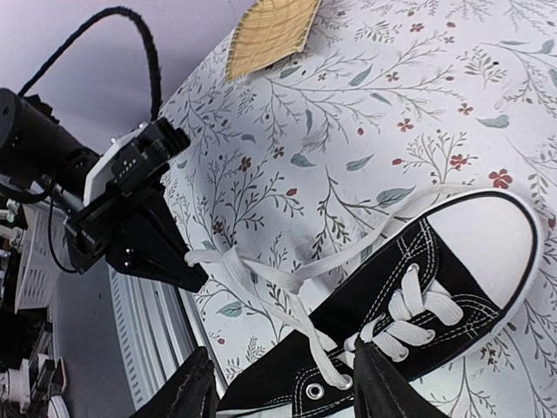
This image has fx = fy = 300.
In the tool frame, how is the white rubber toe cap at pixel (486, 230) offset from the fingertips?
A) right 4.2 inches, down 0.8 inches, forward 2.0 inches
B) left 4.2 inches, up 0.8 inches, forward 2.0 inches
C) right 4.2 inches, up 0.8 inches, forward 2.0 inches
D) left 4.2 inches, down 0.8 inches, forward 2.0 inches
C
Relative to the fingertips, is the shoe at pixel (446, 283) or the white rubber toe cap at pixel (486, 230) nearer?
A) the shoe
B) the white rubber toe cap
A
